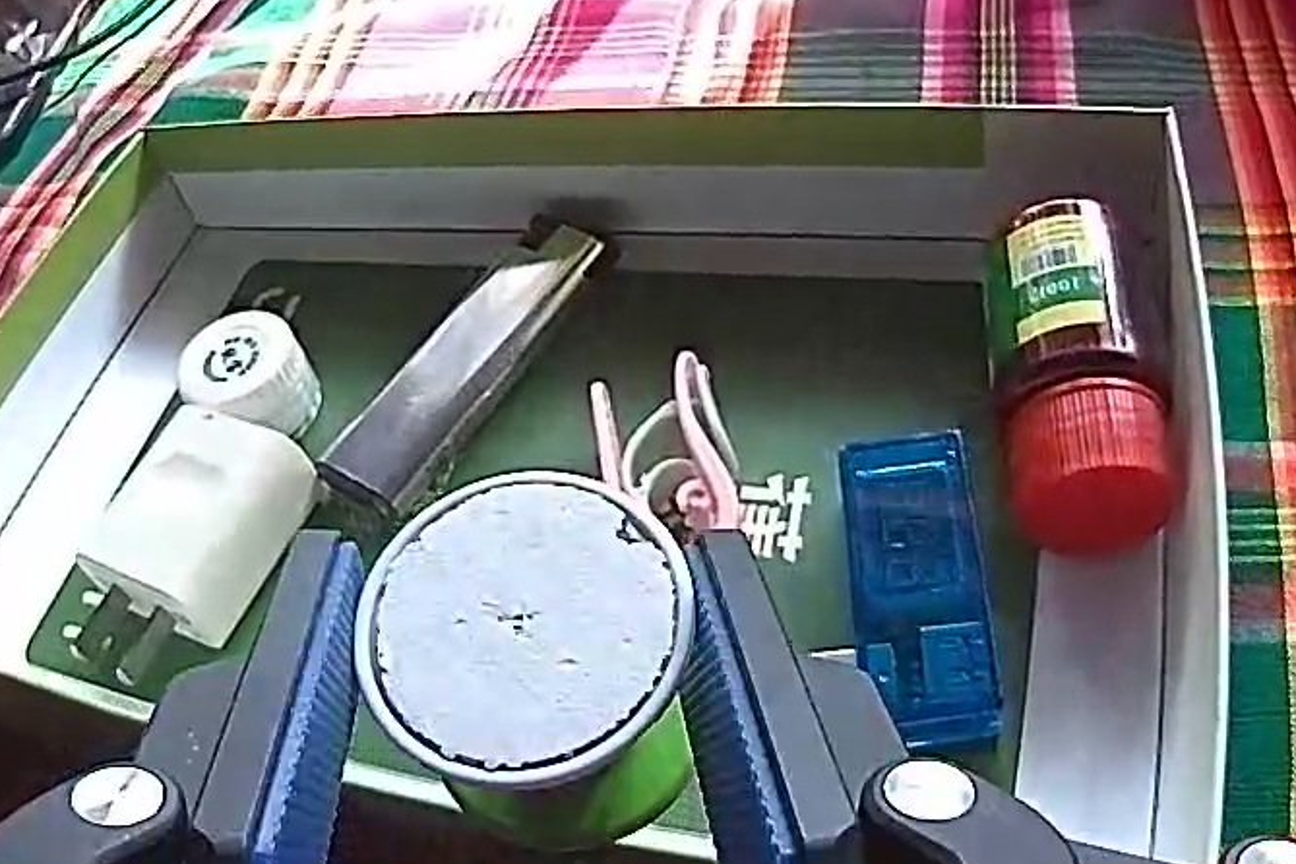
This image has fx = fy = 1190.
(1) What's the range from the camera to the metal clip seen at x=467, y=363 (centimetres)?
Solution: 23.9 centimetres
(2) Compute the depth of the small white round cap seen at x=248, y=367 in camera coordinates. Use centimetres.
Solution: 24.4 centimetres
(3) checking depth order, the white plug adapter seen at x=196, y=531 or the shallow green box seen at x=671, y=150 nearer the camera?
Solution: the white plug adapter
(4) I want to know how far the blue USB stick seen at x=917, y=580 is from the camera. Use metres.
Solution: 0.174 metres
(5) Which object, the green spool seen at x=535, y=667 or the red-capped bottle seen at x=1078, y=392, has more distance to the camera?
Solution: the red-capped bottle
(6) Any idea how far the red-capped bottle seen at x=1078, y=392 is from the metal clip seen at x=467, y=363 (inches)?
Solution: 4.7 inches
